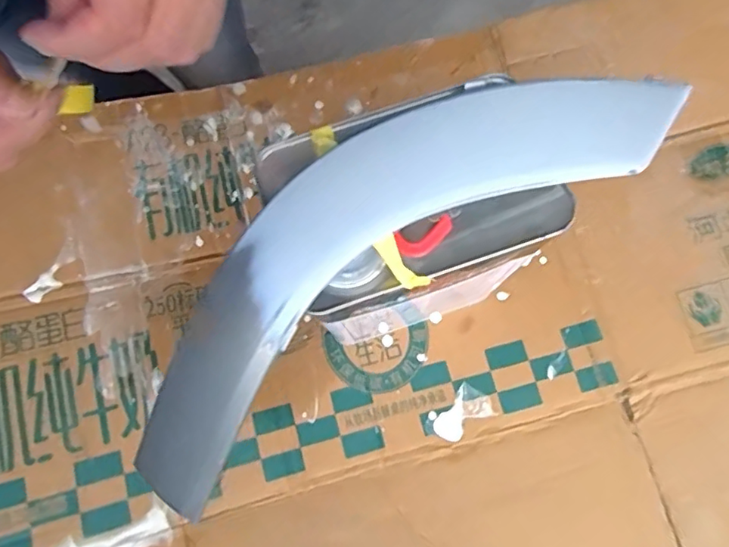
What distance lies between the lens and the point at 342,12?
49.63 inches

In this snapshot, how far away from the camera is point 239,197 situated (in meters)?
0.573

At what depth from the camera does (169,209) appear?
0.561 m

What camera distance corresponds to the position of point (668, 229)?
1.809ft

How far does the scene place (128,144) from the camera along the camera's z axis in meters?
0.559

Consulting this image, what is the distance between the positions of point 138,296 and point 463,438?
0.340 meters

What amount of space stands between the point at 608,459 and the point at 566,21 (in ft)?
1.459

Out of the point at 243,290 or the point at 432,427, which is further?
the point at 432,427

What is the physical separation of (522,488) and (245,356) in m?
0.347

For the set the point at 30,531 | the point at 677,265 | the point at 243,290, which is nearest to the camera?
the point at 243,290

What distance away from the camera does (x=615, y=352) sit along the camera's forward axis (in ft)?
1.766

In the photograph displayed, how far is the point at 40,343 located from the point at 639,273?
57.6 cm

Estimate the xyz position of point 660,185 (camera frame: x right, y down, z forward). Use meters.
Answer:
(0.303, -0.091, 0.556)

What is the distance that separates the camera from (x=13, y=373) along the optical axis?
0.513 meters

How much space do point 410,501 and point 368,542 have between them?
51mm

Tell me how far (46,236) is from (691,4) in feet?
2.320

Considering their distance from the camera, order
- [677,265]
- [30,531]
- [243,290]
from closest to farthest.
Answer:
[243,290] < [30,531] < [677,265]

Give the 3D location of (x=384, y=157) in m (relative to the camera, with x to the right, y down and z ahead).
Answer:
(0.010, -0.059, 0.276)

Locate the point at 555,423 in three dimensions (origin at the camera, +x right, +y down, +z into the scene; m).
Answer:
(0.182, 0.141, 0.535)

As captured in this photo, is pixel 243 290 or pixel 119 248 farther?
pixel 119 248

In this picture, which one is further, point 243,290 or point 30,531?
point 30,531

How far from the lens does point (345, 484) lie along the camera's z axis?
0.532m

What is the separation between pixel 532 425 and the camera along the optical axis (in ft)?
1.761
